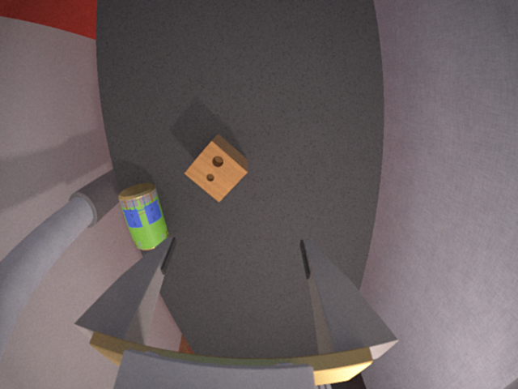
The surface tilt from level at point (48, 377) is 90 deg.
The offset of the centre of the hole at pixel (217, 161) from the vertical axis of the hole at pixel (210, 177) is 1.1 inches.
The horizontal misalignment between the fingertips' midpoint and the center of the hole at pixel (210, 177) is 2.4 inches.
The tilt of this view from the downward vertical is 23 deg.
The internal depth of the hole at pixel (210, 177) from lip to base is 0.5 inches.
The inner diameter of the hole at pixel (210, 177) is 0.5 inches.
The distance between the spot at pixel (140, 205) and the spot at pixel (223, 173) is 6.3 inches.
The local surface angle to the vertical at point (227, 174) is 90 deg.
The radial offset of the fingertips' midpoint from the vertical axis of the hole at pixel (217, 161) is 1.5 inches.
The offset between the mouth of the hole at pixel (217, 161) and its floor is 1.1 inches.
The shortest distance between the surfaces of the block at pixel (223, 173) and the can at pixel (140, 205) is 3.3 inches.
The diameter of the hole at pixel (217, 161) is 0.7 inches.
